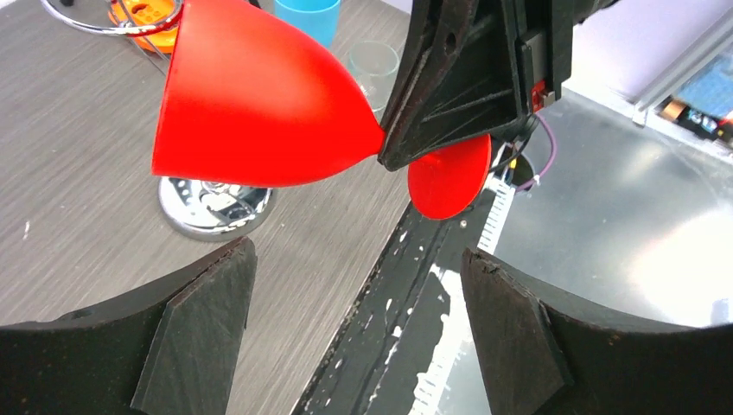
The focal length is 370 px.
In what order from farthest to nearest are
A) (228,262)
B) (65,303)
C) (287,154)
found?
(65,303) → (287,154) → (228,262)

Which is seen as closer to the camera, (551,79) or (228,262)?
(228,262)

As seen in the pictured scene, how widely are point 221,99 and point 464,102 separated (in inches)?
4.77

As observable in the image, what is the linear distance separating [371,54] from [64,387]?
519 mm

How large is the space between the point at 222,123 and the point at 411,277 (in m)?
0.38

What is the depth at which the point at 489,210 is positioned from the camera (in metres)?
0.54

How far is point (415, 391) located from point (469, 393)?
64 mm

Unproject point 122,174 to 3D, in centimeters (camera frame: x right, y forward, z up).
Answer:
(-31.9, 48.4, 4.5)

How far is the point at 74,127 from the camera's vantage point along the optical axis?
505mm

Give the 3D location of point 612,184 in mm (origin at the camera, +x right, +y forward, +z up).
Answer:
(400, 602, 39)

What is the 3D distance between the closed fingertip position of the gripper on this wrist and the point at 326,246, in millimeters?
336

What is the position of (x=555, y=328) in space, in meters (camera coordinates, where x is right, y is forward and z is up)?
(0.040, 0.078, -0.025)

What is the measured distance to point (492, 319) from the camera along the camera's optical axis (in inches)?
4.47

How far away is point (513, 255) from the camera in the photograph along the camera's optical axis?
1.685ft

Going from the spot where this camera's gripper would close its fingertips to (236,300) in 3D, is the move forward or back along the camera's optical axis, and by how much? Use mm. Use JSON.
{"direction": "back", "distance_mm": 22}

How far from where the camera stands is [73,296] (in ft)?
1.34

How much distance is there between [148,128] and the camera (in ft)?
1.71

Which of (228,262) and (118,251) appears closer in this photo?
(228,262)

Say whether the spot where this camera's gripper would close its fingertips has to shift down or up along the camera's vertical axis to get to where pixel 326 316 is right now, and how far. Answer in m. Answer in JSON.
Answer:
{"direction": "down", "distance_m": 0.108}

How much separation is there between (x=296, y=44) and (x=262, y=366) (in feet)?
1.16

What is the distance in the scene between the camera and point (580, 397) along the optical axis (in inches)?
2.71

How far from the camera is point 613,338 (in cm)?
6.0

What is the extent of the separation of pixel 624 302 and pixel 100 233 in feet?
2.24

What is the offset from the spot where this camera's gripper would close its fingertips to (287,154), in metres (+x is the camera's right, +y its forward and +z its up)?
(-0.031, 0.013, 0.042)

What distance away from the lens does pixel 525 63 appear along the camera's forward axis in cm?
17.4

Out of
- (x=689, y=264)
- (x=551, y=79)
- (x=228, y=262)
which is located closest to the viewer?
(x=228, y=262)

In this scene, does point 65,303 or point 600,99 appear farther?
point 600,99
